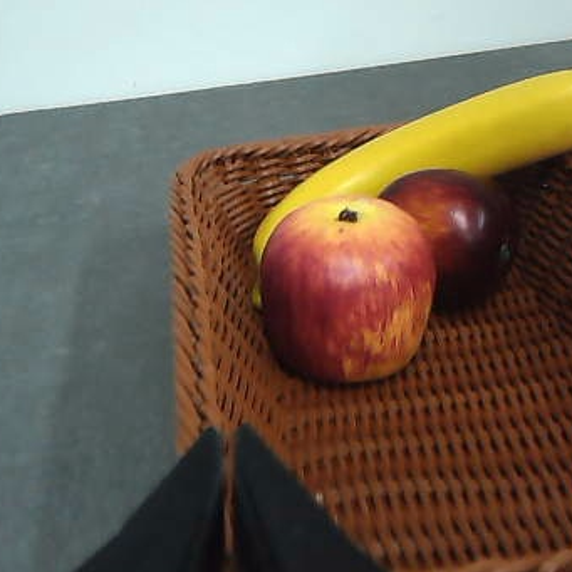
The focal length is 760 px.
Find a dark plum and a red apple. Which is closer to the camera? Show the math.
Dark plum: at (458, 227), depth ≈ 32.2 cm
Red apple: at (348, 289), depth ≈ 27.7 cm
Depths: 27.7 < 32.2
Answer: red apple
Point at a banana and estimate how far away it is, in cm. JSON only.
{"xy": [468, 135], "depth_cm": 35.6}
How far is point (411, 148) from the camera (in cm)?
36.8
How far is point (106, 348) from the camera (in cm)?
36.9
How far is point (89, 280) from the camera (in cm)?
42.6
